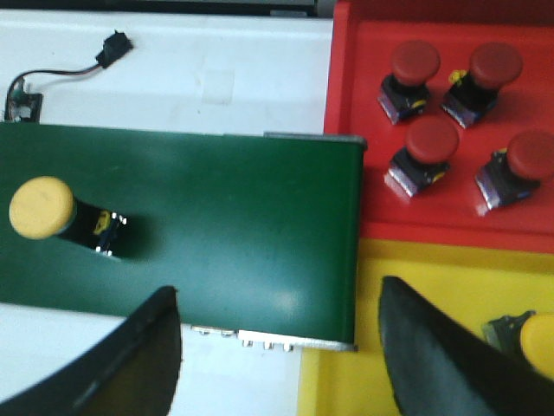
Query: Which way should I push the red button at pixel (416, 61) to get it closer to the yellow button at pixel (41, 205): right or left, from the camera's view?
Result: left
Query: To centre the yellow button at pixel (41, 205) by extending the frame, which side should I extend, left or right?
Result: left
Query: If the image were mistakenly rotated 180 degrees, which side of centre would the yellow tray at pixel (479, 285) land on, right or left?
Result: left
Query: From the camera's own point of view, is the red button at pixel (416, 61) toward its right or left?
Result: right
